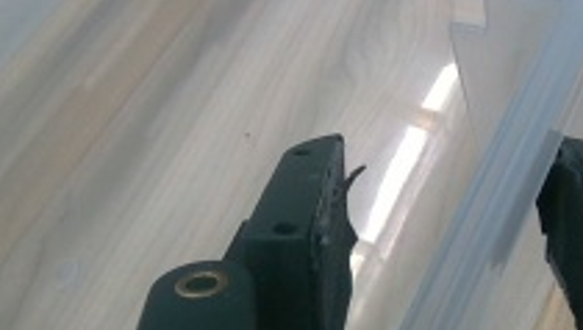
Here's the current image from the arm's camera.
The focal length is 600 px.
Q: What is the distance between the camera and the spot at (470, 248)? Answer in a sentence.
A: Relative to the camera, the spot at (470, 248) sits at a depth of 9 cm.
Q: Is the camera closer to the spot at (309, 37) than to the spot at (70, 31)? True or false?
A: true
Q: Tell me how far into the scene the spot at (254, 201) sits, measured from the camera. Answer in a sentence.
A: The distance between the lens and the spot at (254, 201) is 20 cm.
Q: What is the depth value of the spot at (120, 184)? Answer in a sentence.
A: The spot at (120, 184) sits 23 cm from the camera.
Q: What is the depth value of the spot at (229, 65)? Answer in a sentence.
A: The distance from the camera to the spot at (229, 65) comes out to 24 cm.
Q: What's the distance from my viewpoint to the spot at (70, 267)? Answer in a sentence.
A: The camera is separated from the spot at (70, 267) by 22 cm.
